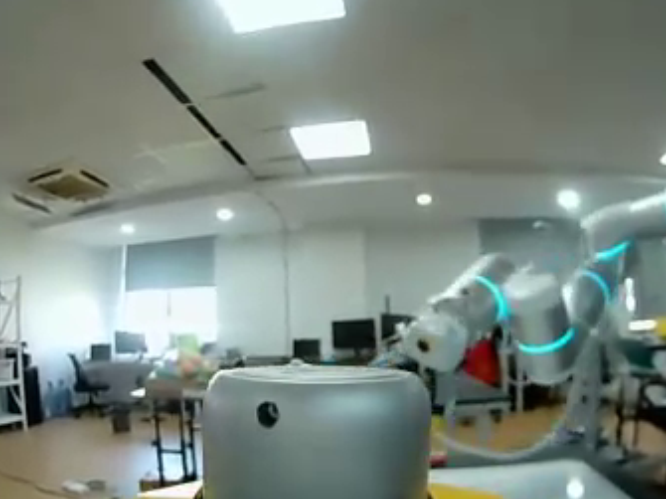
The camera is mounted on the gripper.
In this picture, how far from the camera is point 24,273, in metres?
About 4.28m from the camera.
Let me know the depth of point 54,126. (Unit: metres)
Roughly 2.61m.
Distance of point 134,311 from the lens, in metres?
About 5.38m.
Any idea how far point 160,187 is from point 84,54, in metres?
2.37m or so.
